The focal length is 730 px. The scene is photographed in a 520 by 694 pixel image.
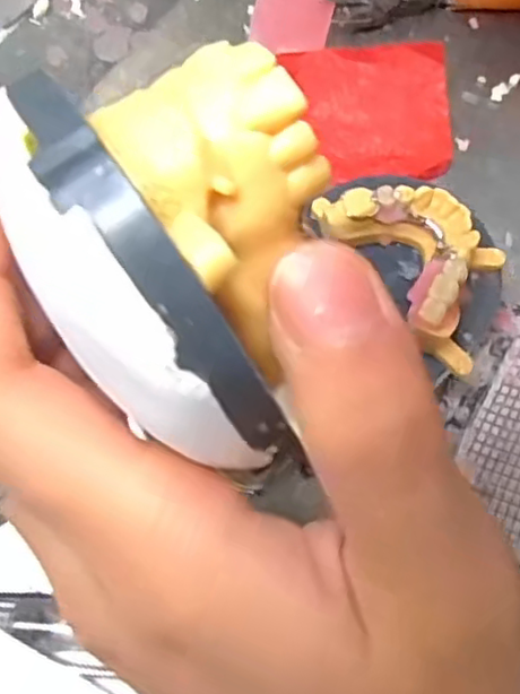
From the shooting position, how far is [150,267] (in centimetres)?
8.8

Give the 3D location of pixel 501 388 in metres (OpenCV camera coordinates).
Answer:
(0.076, 0.012, 0.232)

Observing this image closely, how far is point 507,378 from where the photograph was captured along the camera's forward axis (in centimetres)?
23.3

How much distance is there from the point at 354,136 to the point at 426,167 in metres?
0.030

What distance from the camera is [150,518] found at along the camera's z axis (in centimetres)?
11.6

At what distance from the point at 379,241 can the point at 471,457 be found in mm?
72

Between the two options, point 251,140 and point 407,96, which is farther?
point 407,96

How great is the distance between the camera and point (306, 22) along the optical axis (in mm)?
275

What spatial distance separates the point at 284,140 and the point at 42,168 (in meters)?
0.032

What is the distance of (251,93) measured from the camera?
96 millimetres

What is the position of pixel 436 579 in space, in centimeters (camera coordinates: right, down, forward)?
(2.5, 3.1, 10.6)

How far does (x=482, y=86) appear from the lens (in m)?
0.272

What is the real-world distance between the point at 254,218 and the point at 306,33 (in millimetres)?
204

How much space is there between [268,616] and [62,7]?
0.256m

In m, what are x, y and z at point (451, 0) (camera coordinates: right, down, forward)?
(0.078, -0.141, 0.276)

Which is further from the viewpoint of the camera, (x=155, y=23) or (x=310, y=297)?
(x=155, y=23)

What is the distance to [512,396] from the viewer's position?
0.751ft

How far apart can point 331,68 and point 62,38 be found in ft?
0.356

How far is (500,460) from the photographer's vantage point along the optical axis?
21.9cm

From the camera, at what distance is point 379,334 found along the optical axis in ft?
0.328
